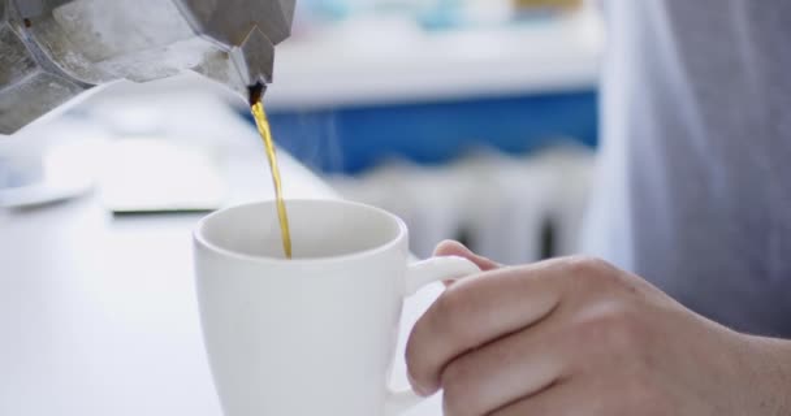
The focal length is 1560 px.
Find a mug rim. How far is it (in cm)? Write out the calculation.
Pixel: (312, 260)
Endpoints: (193, 237), (406, 232)
Apparent size = sqrt((406 - 193)^2 + (237 - 232)^2) = 213 px
Actual size ≈ 8.4 cm
Depth = focal length * actual size / apparent size = 1560 * 8.4 / 213 = 61.5 cm
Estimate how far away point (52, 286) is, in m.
0.808
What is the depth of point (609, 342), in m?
0.622
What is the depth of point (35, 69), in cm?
68.8
